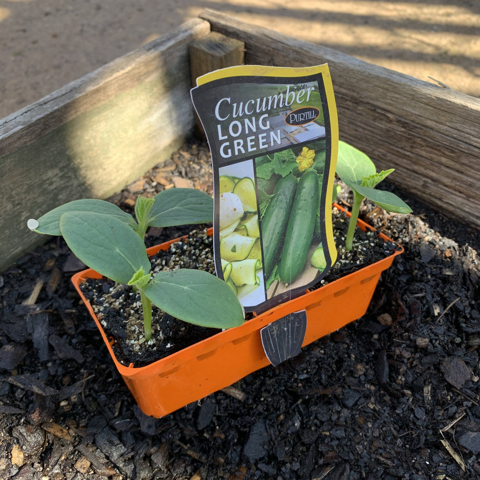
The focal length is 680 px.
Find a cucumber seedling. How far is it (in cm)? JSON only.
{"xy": [131, 259], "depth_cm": 27.9}
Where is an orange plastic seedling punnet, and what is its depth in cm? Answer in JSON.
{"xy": [240, 340], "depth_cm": 31.8}
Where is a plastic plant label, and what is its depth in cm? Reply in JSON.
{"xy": [270, 178], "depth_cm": 29.1}
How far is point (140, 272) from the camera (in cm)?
27.1
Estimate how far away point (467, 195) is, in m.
0.380
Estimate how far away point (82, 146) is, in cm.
38.0
